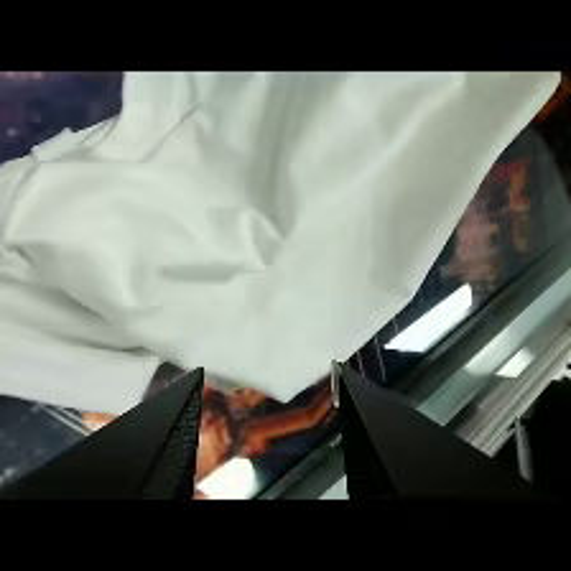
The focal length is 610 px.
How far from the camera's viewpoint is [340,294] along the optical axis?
0.458m

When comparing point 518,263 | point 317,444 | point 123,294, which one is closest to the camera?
point 123,294

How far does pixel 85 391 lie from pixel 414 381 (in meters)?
0.352

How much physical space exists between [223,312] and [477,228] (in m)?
0.339

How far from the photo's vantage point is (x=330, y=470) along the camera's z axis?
1.615 ft

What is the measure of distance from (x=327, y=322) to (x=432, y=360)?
20.1 centimetres

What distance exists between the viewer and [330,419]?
19.52 inches

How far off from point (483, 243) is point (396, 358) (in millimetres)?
163

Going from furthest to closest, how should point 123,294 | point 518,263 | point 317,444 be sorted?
point 518,263 > point 317,444 > point 123,294

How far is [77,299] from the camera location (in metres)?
0.324

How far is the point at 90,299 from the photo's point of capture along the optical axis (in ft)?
1.068

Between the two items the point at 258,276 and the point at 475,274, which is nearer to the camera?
the point at 258,276

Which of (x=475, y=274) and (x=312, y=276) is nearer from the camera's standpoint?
(x=312, y=276)

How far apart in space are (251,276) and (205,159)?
81 mm

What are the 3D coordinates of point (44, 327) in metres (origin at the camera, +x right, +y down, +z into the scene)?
(-0.114, 0.017, 0.316)

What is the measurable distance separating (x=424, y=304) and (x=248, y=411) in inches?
9.17

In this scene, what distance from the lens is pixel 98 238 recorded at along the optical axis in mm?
325

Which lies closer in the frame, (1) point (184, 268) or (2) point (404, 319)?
(1) point (184, 268)

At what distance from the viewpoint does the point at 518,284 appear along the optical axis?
70.6 centimetres

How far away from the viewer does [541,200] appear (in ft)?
2.314

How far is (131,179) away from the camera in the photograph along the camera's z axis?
0.340 meters

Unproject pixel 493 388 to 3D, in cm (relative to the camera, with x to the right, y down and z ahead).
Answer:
(25.2, 10.3, 67.9)

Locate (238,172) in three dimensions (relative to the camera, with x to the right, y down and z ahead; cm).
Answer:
(-1.8, -7.9, 39.1)
